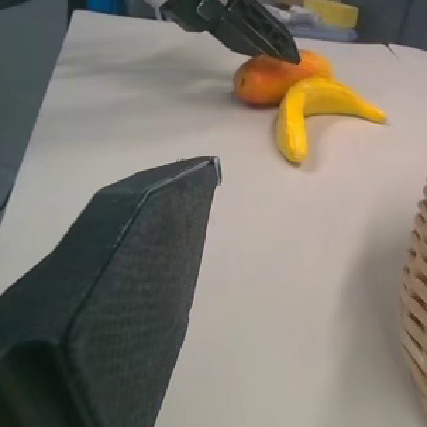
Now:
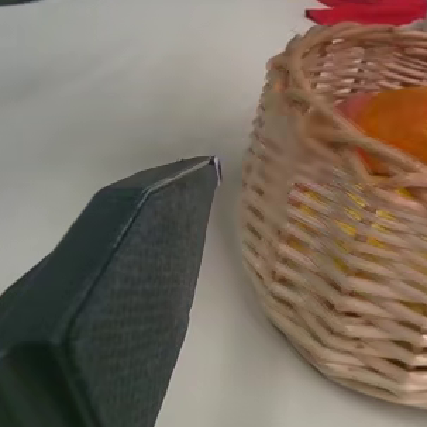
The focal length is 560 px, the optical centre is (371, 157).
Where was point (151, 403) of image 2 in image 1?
on the gripper
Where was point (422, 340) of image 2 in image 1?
out of view
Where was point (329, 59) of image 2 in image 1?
out of view
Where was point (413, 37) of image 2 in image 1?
out of view
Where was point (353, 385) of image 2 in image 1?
out of view
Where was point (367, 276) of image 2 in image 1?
out of view
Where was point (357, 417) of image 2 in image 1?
out of view
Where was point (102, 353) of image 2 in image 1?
on the gripper
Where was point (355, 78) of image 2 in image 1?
out of view
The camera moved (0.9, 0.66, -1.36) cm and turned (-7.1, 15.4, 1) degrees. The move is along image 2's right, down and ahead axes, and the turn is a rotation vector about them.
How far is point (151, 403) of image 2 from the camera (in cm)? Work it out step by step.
Same point in image 1: it moves with the camera, so can't triangulate
Estimated depth: about 7.1 cm
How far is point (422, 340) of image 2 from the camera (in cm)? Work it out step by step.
Same point in image 1: out of view, so can't triangulate
Estimated depth: about 20.1 cm
